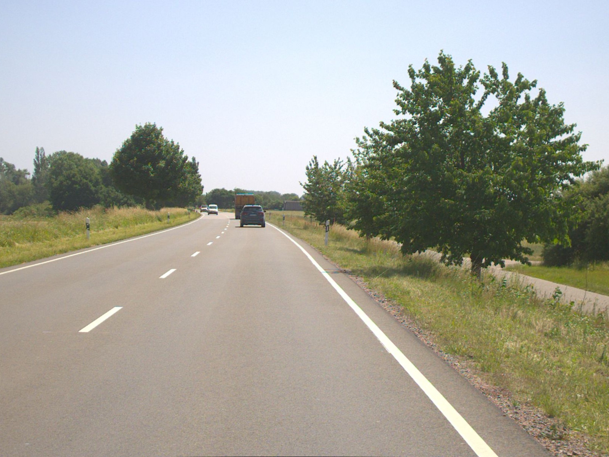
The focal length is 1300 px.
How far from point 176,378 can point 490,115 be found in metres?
22.7

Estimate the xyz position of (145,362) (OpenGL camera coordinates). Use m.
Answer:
(-1.52, -1.28, -12.53)

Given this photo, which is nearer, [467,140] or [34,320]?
[34,320]

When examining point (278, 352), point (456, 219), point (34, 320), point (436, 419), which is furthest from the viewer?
point (456, 219)

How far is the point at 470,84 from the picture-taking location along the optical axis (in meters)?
32.2

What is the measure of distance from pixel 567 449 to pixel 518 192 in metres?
22.7

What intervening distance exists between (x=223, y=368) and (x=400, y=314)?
260 inches

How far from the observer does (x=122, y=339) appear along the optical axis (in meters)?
14.6

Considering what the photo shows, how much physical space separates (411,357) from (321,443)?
4.91 meters

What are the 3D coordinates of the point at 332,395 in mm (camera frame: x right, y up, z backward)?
(232, -1373, -10789)

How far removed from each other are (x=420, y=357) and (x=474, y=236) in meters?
18.4

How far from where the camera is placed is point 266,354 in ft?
43.9

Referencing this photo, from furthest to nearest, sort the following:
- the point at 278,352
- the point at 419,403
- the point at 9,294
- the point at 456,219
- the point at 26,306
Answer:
1. the point at 456,219
2. the point at 9,294
3. the point at 26,306
4. the point at 278,352
5. the point at 419,403

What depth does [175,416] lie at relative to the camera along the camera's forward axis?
935 cm

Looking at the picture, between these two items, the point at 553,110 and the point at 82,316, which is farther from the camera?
the point at 553,110

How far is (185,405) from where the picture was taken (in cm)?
994

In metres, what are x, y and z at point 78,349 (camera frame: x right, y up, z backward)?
(-2.38, -1.26, -13.74)

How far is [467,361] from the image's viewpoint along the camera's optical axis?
13.1 metres

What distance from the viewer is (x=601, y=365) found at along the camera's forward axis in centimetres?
1439

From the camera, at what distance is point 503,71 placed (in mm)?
32514

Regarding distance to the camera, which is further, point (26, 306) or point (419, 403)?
point (26, 306)

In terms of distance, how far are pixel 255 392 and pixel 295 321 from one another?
6.60 m

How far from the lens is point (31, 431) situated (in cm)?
873
